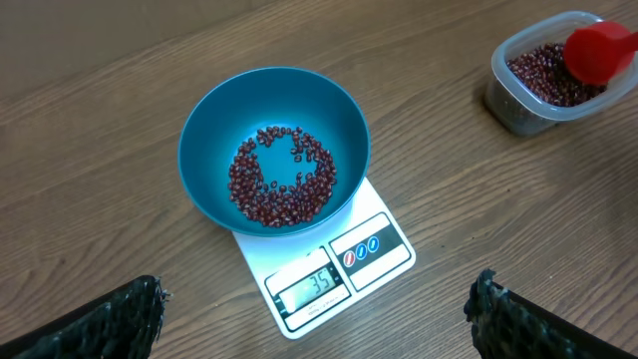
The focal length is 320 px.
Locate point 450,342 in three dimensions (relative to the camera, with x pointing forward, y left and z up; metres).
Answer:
(0.309, -0.125, -0.156)

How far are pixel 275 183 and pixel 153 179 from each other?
16.1cm

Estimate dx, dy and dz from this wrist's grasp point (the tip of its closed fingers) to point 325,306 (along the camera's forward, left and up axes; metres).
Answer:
(0.213, -0.006, -0.087)

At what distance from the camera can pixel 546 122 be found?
1.193 ft

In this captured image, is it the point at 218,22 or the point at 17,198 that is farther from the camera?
the point at 218,22

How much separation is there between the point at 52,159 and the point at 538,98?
56.4 centimetres

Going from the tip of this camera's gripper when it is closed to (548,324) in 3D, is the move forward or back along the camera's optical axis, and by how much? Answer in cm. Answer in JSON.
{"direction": "back", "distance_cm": 2.8}

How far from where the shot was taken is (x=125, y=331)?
0.08 meters

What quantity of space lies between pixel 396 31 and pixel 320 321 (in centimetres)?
41.0

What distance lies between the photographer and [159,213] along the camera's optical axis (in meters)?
0.36

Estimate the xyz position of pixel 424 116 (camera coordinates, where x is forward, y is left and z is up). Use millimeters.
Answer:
(416, -134, 82)

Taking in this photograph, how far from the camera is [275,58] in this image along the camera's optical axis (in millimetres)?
457

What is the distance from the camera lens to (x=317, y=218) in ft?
1.02

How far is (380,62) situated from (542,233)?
29.3 centimetres

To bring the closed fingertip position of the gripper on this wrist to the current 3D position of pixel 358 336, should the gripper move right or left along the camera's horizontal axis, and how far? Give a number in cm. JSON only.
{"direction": "right", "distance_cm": 3.8}

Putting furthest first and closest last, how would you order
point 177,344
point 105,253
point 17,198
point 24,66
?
point 24,66
point 17,198
point 105,253
point 177,344

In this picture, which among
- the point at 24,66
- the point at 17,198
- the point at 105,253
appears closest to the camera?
the point at 105,253

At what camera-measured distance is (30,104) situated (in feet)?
1.41

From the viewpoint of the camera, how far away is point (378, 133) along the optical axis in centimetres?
40.5

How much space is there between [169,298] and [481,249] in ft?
1.08

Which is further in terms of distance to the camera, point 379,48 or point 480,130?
point 379,48

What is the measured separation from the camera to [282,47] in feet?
1.53

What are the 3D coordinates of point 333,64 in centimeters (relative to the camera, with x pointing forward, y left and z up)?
(45.2, -1.9, 16.2)

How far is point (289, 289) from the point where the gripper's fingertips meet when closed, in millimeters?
230

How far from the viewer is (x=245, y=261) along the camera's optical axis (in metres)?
0.34

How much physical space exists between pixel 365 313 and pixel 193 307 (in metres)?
0.17

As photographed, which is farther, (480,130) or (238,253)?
(480,130)
